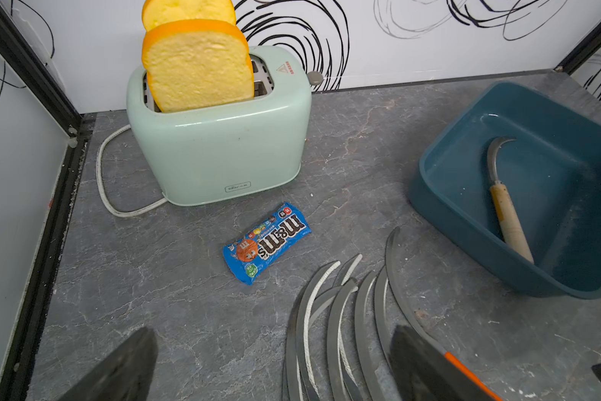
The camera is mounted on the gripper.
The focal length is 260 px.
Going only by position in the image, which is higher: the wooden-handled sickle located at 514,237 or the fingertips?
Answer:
The wooden-handled sickle located at 514,237
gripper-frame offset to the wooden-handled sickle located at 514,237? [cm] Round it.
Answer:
Right 35 cm / down 14 cm / forward 24 cm
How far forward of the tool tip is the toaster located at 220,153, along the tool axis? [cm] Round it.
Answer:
About 24 cm
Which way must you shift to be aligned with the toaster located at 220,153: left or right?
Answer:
Left
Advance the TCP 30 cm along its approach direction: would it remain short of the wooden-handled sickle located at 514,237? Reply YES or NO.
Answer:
NO
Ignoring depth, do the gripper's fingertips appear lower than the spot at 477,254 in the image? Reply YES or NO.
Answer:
YES
